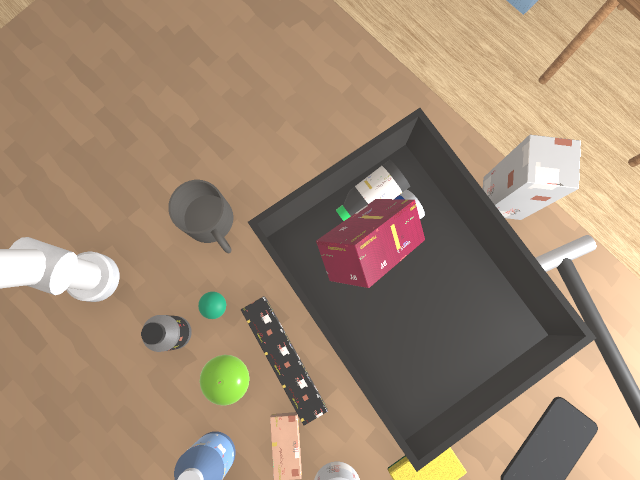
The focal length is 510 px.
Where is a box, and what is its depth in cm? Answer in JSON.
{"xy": [284, 360], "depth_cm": 77.1}
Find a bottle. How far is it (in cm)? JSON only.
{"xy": [374, 189], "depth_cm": 76.3}
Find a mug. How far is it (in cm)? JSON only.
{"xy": [201, 212], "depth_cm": 84.1}
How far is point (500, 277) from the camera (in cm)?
82.3
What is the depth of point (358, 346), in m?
0.806
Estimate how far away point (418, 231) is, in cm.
72.4
